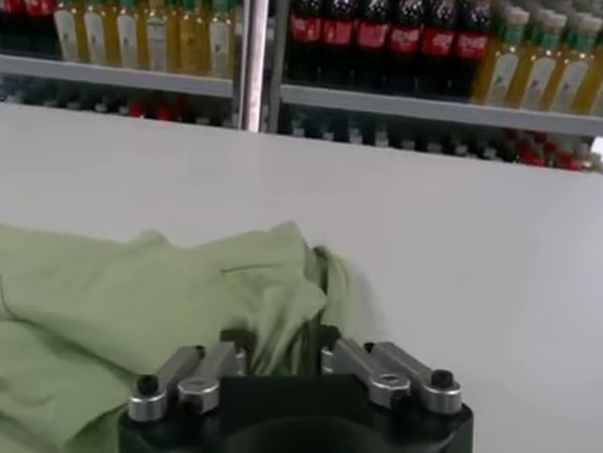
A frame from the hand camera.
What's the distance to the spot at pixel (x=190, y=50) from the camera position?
101.9 cm.
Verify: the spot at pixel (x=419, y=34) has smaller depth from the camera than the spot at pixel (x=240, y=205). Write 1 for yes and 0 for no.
0
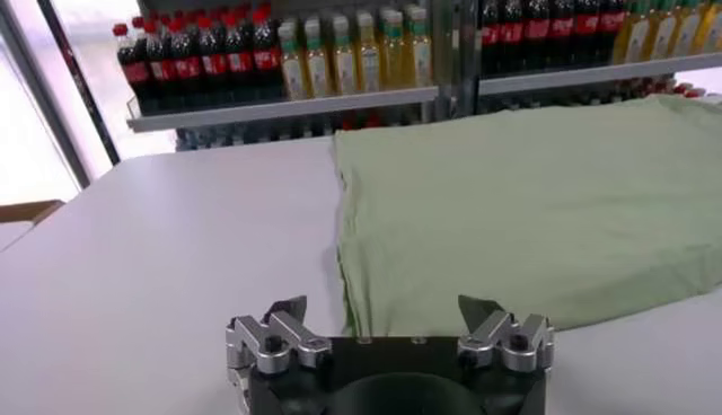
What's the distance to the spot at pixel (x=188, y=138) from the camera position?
133.6 cm.
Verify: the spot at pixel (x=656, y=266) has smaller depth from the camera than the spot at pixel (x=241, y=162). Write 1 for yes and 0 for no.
1
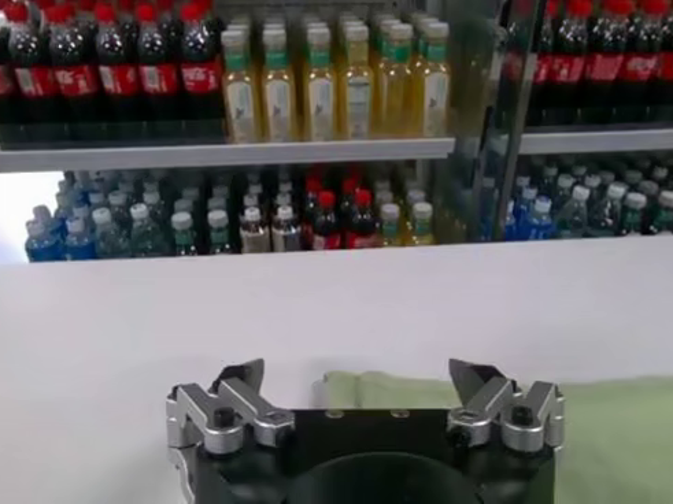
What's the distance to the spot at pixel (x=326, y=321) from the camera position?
30.1 cm.
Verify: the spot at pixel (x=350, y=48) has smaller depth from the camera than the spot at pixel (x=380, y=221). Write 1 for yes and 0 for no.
1
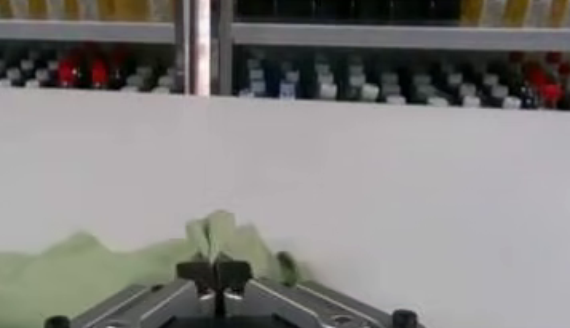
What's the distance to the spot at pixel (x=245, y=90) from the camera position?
109.6 cm.
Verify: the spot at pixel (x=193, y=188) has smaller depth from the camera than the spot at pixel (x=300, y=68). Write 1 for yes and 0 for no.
1
